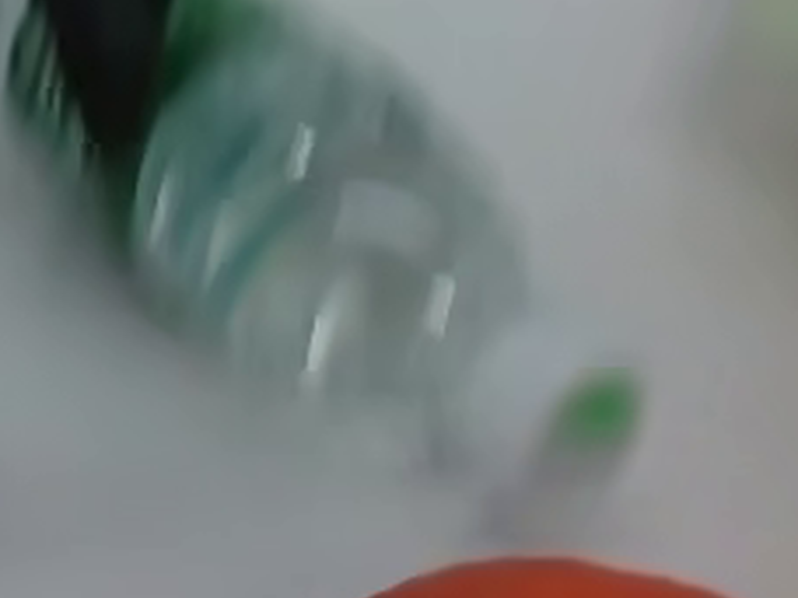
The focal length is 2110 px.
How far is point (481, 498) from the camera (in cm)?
38.8
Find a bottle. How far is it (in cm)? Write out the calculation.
Position in the image: (309, 225)
Endpoints: (215, 347), (397, 77)
Size in the image = √((397 - 215)² + (347 - 77)²) = 326 px
Physical size ≈ 6.3 cm
Distance from the camera = focal length × physical size / size in the image = 2110 × 6.3 / 326 = 40.8 cm
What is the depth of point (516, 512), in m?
0.385
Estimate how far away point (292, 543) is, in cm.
38.1
